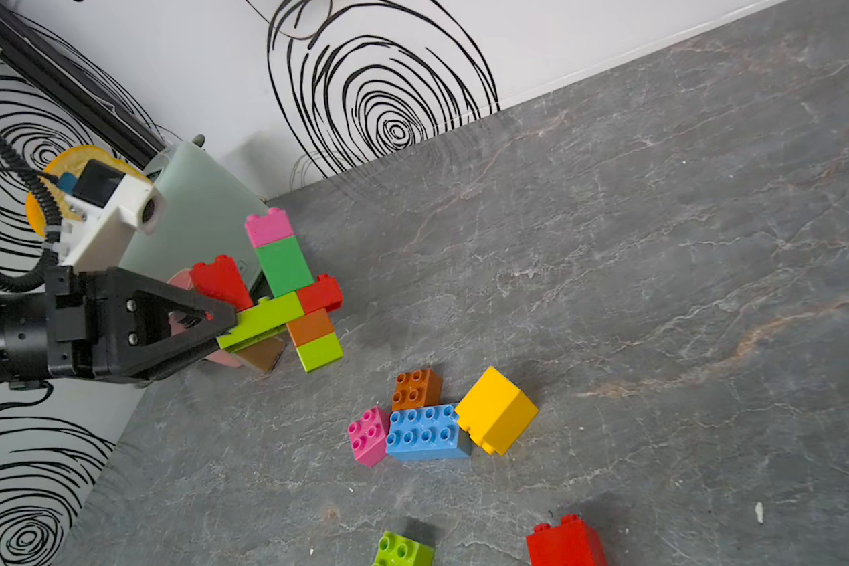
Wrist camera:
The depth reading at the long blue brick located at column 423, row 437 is 32.1 centimeters.
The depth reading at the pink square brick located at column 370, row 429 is 35.3 centimeters.
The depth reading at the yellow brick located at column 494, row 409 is 28.9 centimeters.
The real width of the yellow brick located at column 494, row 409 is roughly 4.3 centimeters.
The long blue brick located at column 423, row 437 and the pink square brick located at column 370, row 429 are 5.4 centimeters apart.
